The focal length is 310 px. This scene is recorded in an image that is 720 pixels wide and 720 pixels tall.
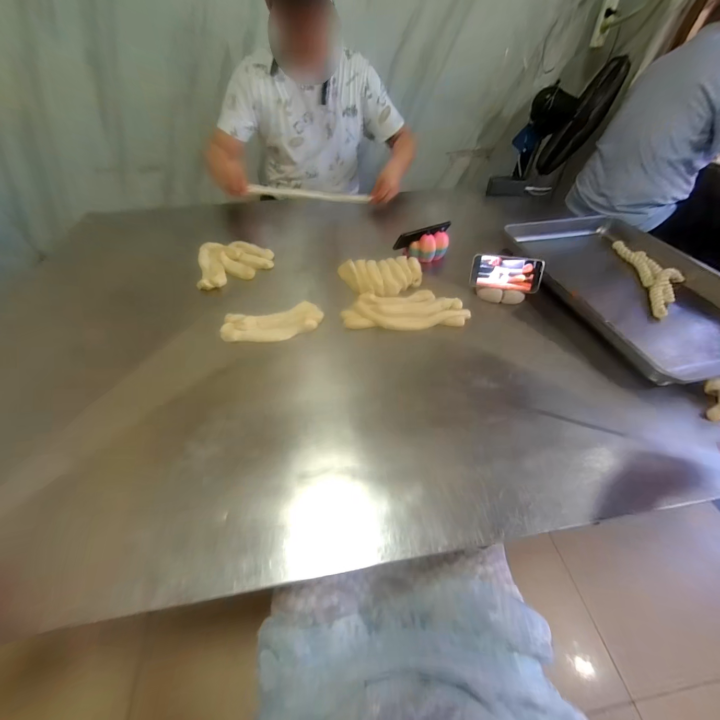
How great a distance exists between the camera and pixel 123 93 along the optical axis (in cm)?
117.4

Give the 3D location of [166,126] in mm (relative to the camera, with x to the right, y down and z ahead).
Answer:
(-781, -944, 1267)

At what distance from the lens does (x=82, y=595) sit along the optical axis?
37.4cm

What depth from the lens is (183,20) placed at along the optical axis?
3.654 feet

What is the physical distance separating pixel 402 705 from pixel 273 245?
4.647ft

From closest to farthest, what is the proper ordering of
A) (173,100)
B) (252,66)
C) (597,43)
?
(252,66)
(173,100)
(597,43)

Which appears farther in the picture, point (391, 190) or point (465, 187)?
point (465, 187)

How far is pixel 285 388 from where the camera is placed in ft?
2.036

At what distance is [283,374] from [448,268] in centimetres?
154.9

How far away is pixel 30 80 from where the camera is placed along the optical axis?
1089 mm

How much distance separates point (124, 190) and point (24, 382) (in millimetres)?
964

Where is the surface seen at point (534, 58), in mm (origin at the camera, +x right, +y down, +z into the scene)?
(780, -1345, 1397)

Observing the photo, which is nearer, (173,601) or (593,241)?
(173,601)

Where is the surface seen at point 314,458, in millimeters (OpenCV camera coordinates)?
(-69, 150, 478)

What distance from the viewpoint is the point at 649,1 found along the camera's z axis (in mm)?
1222

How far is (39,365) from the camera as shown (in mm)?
807

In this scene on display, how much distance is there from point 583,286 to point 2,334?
1853mm

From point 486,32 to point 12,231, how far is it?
2.120 m

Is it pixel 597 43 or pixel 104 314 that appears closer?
pixel 104 314

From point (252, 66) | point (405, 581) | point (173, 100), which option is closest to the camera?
point (405, 581)

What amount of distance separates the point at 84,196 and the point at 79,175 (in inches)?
2.91

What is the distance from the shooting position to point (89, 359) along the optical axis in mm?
955

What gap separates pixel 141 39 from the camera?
111.9 cm
